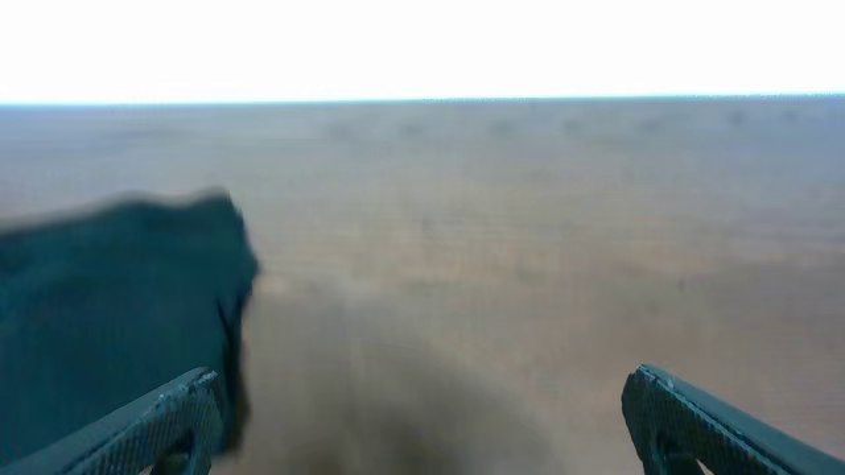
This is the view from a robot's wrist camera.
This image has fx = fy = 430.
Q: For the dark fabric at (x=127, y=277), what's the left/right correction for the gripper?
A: Left by 7.2 inches
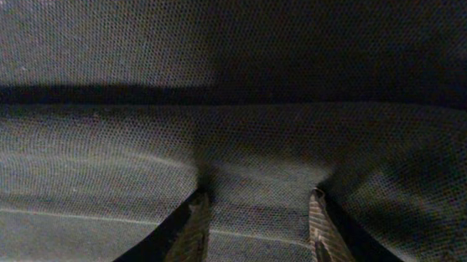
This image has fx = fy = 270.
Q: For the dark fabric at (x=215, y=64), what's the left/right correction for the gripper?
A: Left by 0.5 inches
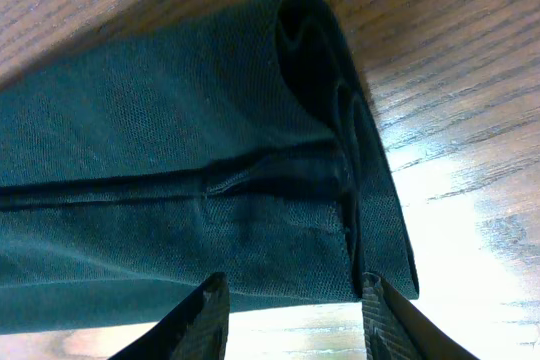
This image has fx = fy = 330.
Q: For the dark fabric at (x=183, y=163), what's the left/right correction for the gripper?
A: Left by 1.7 inches
